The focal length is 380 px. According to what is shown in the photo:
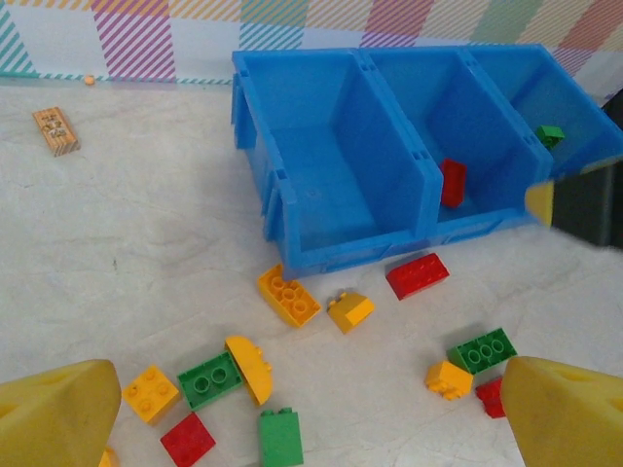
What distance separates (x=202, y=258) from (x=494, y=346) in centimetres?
32.2

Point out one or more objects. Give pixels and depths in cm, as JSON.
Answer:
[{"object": "single brick", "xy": [550, 134], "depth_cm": 52.3}, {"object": "small block", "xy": [55, 131], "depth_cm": 42.8}]

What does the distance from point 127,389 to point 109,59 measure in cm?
42.9

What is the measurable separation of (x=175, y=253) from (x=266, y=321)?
11.9 centimetres

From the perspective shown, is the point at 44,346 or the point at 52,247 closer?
the point at 44,346

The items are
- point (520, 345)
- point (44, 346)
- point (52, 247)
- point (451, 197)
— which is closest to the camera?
point (44, 346)

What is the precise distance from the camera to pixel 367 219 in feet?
1.526

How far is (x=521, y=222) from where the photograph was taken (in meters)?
0.473

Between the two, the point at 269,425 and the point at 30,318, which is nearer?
the point at 269,425

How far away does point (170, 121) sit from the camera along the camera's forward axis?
1.600 ft

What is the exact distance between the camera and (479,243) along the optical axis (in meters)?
0.487

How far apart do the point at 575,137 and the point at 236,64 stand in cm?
46.5

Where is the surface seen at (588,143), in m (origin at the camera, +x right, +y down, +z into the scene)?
(0.381, -0.123, 0.509)

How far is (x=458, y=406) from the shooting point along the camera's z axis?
375 millimetres

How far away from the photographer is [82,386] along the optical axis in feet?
0.260

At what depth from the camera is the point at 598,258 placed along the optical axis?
0.515m

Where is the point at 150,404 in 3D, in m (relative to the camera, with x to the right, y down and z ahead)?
(-0.119, 0.129, 0.289)

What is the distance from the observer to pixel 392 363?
385mm
